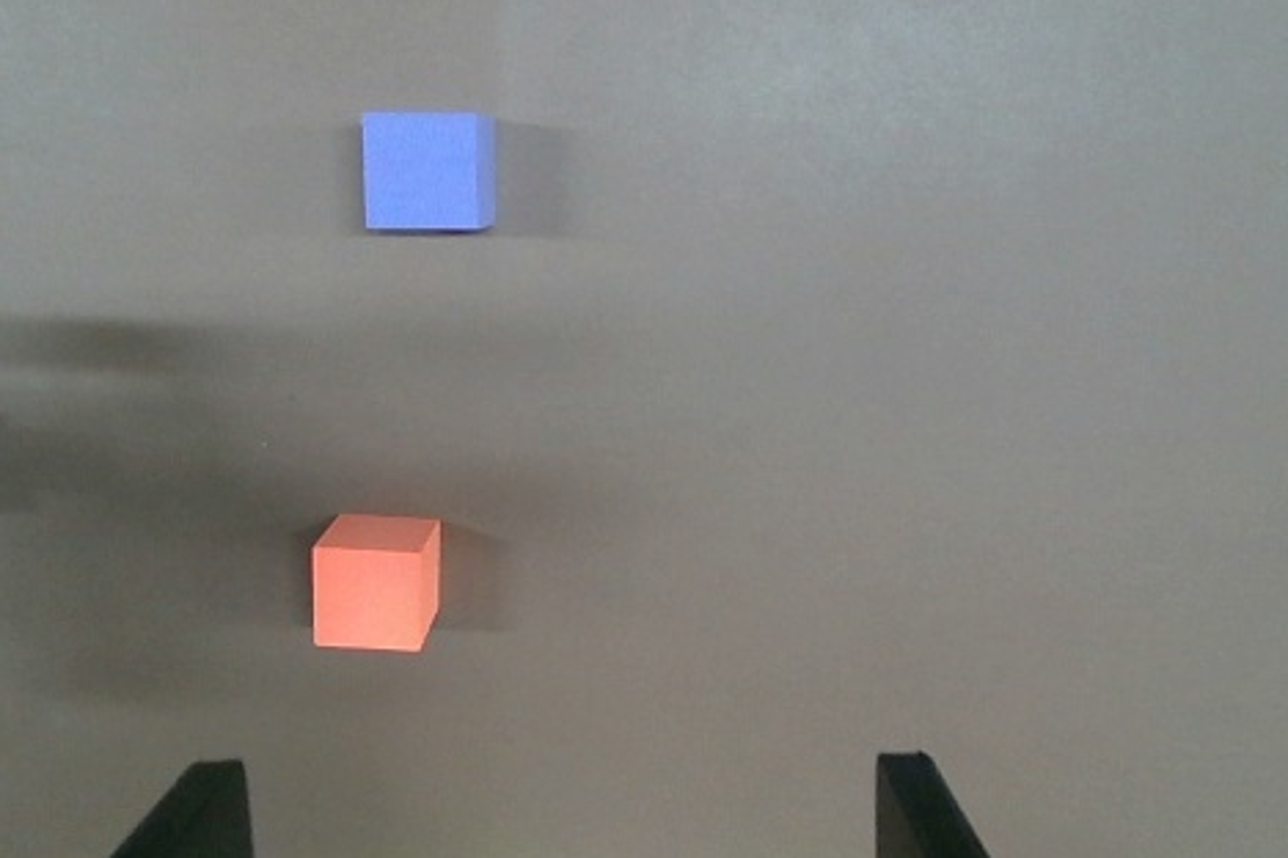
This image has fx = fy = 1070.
Is the blue block @ (x=427, y=160) too wide for gripper fingers that max out at 20 centimetres?
A) No B) Yes
Answer:
A
Considering the location of the orange block @ (x=372, y=562), what displacement along the camera's left/right, up/down and forward/back would the blue block @ (x=427, y=160) need to reach it?
A) left by 4.0 centimetres / up by 21.7 centimetres / forward by 4.8 centimetres B) left by 4.0 centimetres / down by 21.7 centimetres / forward by 4.8 centimetres C) right by 4.0 centimetres / up by 21.7 centimetres / forward by 4.8 centimetres D) right by 4.0 centimetres / down by 21.7 centimetres / forward by 4.8 centimetres
Answer:
B
